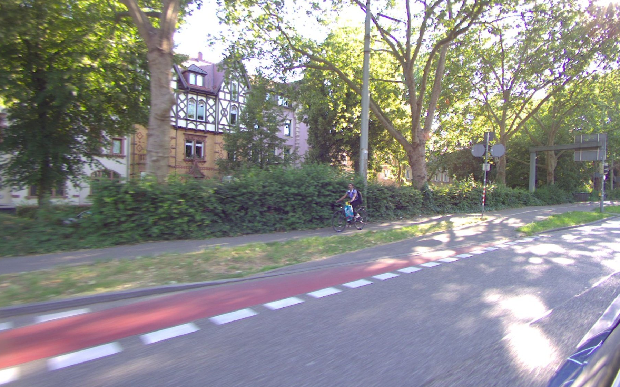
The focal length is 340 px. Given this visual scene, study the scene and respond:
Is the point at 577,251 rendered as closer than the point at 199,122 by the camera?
Yes

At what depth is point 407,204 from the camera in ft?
52.7

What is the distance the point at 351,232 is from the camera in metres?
10.7

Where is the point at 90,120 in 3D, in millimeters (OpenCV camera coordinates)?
(-12491, -4003, 19179)

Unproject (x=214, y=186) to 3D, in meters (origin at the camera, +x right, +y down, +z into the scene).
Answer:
(-2.76, -0.20, 9.89)

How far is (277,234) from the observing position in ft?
32.7

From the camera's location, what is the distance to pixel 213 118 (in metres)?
35.4

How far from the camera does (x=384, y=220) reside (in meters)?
13.8

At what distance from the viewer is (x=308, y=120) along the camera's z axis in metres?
30.2

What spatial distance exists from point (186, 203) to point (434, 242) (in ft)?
22.2

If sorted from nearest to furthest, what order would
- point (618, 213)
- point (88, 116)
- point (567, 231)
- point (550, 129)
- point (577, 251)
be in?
1. point (577, 251)
2. point (567, 231)
3. point (88, 116)
4. point (618, 213)
5. point (550, 129)

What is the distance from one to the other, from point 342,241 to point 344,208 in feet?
7.70

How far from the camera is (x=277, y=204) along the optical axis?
1146 cm

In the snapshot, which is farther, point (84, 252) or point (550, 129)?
point (550, 129)

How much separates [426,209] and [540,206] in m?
11.9

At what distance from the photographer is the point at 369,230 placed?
10707mm

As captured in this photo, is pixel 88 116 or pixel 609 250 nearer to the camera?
pixel 609 250

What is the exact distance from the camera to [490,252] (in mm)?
8241

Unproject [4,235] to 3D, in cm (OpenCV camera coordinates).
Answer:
(-629, 84, 695)

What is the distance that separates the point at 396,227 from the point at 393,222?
5.87 ft

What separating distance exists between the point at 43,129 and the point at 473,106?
31.0 meters

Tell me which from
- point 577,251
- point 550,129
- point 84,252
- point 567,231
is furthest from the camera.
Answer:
point 550,129

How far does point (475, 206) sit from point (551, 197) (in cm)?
1410
